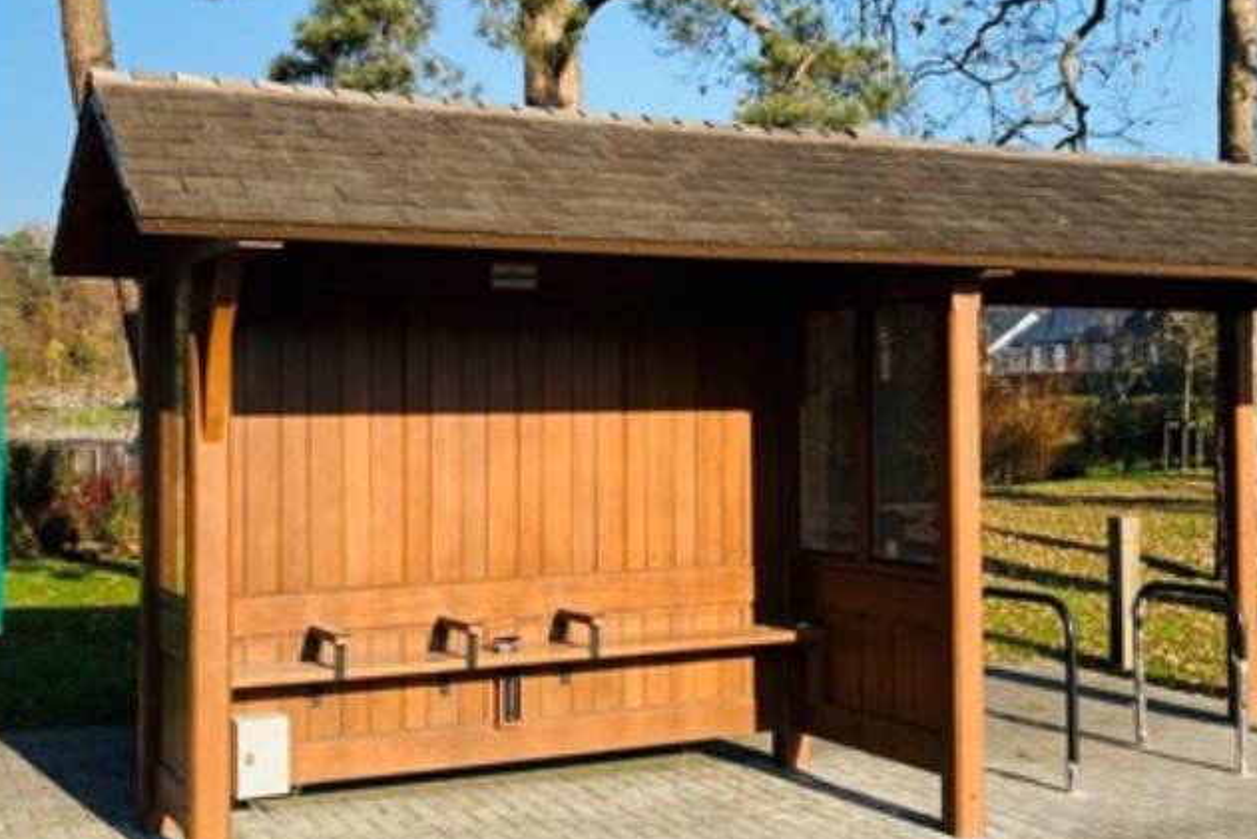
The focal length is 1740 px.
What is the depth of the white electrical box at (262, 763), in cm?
746.9
